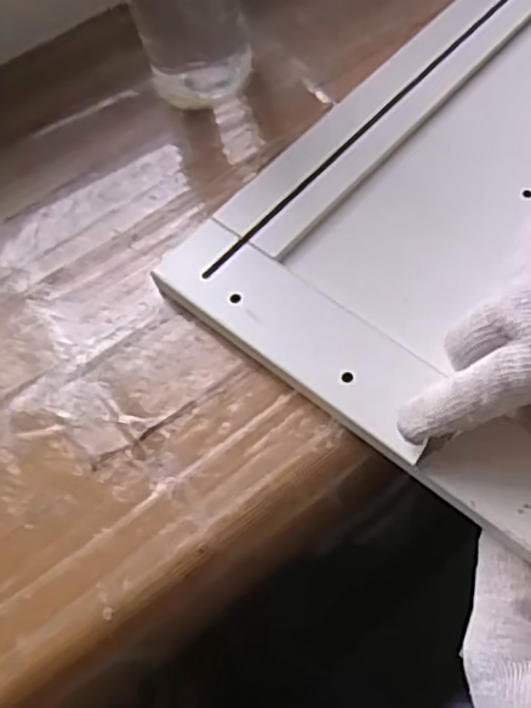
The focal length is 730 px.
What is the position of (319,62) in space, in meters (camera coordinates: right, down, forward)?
(0.032, -0.166, 0.416)

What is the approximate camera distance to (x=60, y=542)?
0.296 m

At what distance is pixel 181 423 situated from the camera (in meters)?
0.315

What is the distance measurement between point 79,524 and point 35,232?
154 millimetres

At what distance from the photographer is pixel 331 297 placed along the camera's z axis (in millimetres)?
322

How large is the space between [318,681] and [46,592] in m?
0.501

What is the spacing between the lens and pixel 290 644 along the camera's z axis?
73.2 cm

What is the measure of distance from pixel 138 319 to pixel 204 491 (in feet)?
0.301

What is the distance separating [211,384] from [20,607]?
11.0cm

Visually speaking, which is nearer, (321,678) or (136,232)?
(136,232)

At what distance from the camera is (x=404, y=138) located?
0.367 metres

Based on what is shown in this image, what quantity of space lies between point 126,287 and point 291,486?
0.128 meters

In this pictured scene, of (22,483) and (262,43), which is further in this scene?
(262,43)

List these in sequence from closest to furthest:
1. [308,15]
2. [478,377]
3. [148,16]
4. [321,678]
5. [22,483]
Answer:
[478,377], [22,483], [148,16], [308,15], [321,678]

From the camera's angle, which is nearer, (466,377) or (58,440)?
(466,377)

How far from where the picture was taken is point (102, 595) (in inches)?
11.19

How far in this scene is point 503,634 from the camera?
254 mm

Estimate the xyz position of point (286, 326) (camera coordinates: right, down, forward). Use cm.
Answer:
(1.0, -1.2, 31.6)

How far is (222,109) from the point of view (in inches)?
15.97

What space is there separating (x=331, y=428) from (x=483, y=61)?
0.229m

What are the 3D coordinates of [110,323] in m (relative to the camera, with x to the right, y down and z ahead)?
(-0.068, -0.014, 0.348)

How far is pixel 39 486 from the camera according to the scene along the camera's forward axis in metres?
0.309

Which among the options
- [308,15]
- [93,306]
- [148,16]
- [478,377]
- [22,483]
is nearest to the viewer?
[478,377]
